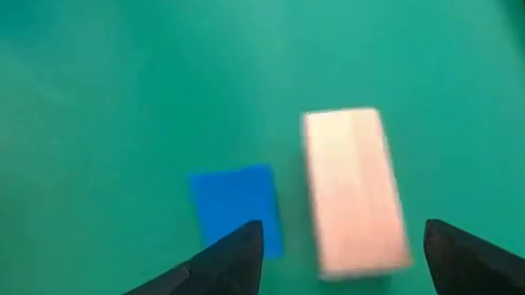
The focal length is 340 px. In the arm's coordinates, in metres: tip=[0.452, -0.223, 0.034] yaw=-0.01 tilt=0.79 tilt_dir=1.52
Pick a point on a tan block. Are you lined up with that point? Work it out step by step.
Tan block: pixel (357, 213)
Going straight down, the gripper lands at: (342, 233)
Gap right in the image ~ 0.006 m
Gap up in the image ~ 0.007 m
Image right, in the arm's axes = (cos(yaw), sin(yaw)) = (cos(-0.01), sin(-0.01)) = (1.000, -0.010)
Image up, in the arm's axes = (-sin(yaw), cos(yaw)) = (0.010, 1.000)
Move = gap right * image right + gap up * image up = 0.006 * (1.000, -0.010) + 0.007 * (0.010, 1.000) = (0.006, 0.007) m
Target = tip + move = (0.452, -0.223) + (0.006, 0.007) = (0.458, -0.216) m
Length of the move = sqrt(0.006**2 + 0.007**2) = 0.009 m
Lined up (within 0.02 m)? 0.009 < 0.02, so yes
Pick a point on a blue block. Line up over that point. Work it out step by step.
Blue block: pixel (233, 195)
Going straight down, the gripper lands at: (342, 233)
Gap right in the image ~ -0.038 m
Gap up in the image ~ 0.016 m
Image right, in the arm's axes = (cos(yaw), sin(yaw)) = (cos(-0.01), sin(-0.01)) = (1.000, -0.010)
Image up, in the arm's axes = (-sin(yaw), cos(yaw)) = (0.010, 1.000)
Move = gap right * image right + gap up * image up = -0.038 * (1.000, -0.010) + 0.016 * (0.010, 1.000) = (-0.038, 0.016) m
Target = tip + move = (0.452, -0.223) + (-0.038, 0.016) = (0.414, -0.207) m
Length of the move = sqrt((-0.038)**2 + 0.016**2) = 0.041 m
Already lined up (within 0.02 m)? 0.041 >= 0.02, so no
